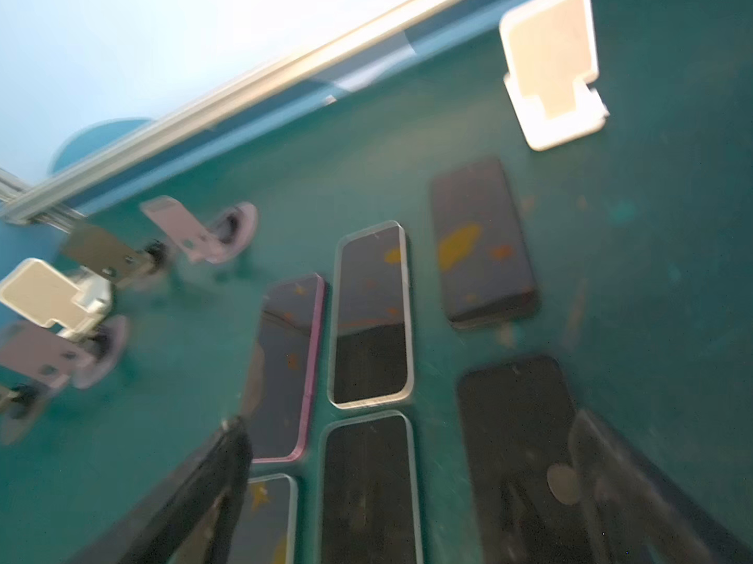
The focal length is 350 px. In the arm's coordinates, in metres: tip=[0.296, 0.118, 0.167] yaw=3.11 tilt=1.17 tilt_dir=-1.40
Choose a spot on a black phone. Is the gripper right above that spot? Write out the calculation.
Black phone: at (371, 529)
Going straight down, the gripper lands at: (506, 478)
Offset right in the image ≈ -0.088 m
Offset up in the image ≈ -0.022 m
Image right, in the arm's axes = (cos(yaw), sin(yaw)) = (cos(3.11), sin(3.11)) = (-1.000, 0.032)
Image up, in the arm's axes = (-sin(yaw), cos(yaw)) = (-0.032, -1.000)
Move = offset right × image right + offset up × image up = -0.088 × (-1.000, 0.032) + (-0.022) × (-0.032, -1.000) = (0.089, 0.019) m
Goal = tip + move = (0.296, 0.118) + (0.089, 0.019) = (0.385, 0.137) m
Distance to move = √(0.089² + 0.019²) = 0.091 m
Lined up (within 0.02 m)? 0.091 ≥ 0.02, so no
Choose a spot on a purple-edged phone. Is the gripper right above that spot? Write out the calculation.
Purple-edged phone: at (277, 401)
Going straight down, the gripper lands at: (506, 478)
Offset right in the image ≈ -0.185 m
Offset up in the image ≈ 0.058 m
Image right, in the arm's axes = (cos(yaw), sin(yaw)) = (cos(3.11), sin(3.11)) = (-1.000, 0.032)
Image up, in the arm's axes = (-sin(yaw), cos(yaw)) = (-0.032, -1.000)
Move = offset right × image right + offset up × image up = -0.185 × (-1.000, 0.032) + 0.058 × (-0.032, -1.000) = (0.183, -0.064) m
Goal = tip + move = (0.296, 0.118) + (0.183, -0.064) = (0.479, 0.054) m
Distance to move = √(0.183² + (-0.064)²) = 0.194 m
Lined up (within 0.02 m)? 0.194 ≥ 0.02, so no
